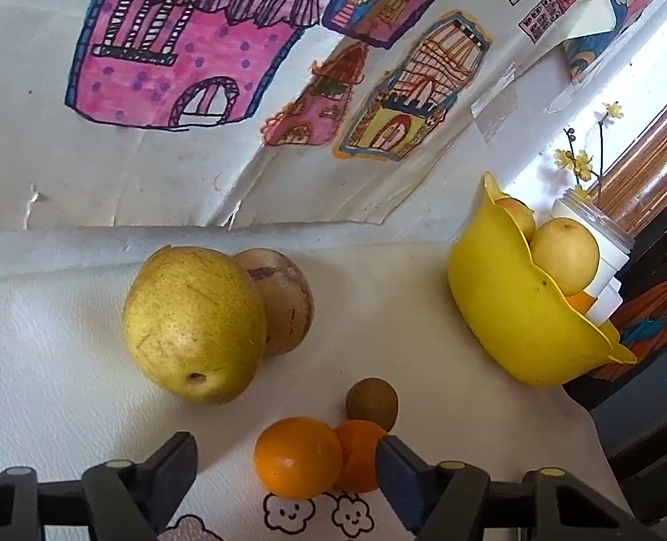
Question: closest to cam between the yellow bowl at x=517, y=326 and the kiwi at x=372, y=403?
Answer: The nearer one is the kiwi.

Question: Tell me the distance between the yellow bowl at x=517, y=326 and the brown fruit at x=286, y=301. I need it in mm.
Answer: Looks like 226 mm.

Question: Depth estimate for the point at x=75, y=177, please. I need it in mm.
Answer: It's about 132 mm away.

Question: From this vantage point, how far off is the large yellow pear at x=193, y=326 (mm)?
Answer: 143 mm or so.

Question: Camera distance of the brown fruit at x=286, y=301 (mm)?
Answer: Estimated at 198 mm.

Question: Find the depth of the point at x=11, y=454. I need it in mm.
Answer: The point at x=11, y=454 sits about 109 mm away.

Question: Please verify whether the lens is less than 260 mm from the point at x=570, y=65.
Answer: No.

